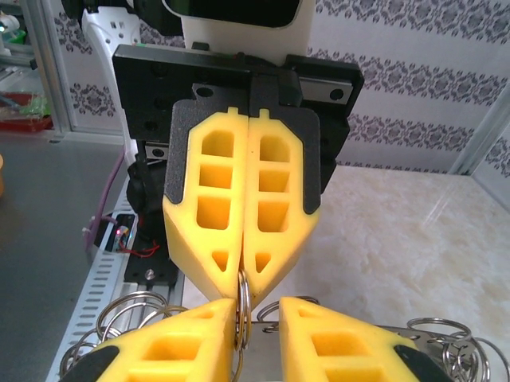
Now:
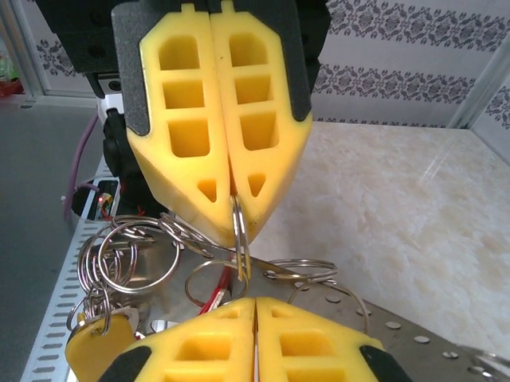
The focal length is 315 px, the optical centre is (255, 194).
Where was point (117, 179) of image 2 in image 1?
[135, 214]
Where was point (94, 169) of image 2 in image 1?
[114, 202]
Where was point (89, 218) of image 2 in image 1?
[107, 249]
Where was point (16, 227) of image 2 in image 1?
[39, 255]
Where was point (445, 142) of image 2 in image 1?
[447, 188]
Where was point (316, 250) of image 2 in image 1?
[321, 289]
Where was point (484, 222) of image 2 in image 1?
[485, 268]
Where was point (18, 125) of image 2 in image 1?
[46, 158]
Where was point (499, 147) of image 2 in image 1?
[499, 194]
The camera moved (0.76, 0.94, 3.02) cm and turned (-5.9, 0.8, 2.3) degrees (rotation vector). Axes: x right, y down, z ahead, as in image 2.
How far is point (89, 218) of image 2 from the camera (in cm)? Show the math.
In image 1: (107, 249)
Lens distortion: small
With the camera's turn undone = (107, 249) rotated by (5.9, -0.8, -2.3) degrees = (105, 222)
Parallax in x = 105 - 89 = 16 px
Pixels from centre = 105 - 255 = -150 px
Depth = (focal length * move right - pixels from centre * move ahead) / parallax = (315 * 0.76 - (-150) * 3.02) / 16 = (239.4 - (-453)) / 16 = 692.4 / 16 = 43.3 cm
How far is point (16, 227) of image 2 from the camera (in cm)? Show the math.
In image 1: (39, 255)
Lens distortion: small
With the camera's turn undone = (39, 255) rotated by (5.9, -0.8, -2.3) degrees = (38, 231)
Parallax in x = 38 - 16 = 22 px
Pixels from centre = 38 - 255 = -217 px
Depth = (focal length * move right - pixels from centre * move ahead) / parallax = (315 * 0.76 - (-217) * 3.02) / 22 = (239.4 - (-655.34)) / 22 = 894.74 / 22 = 40.7 cm
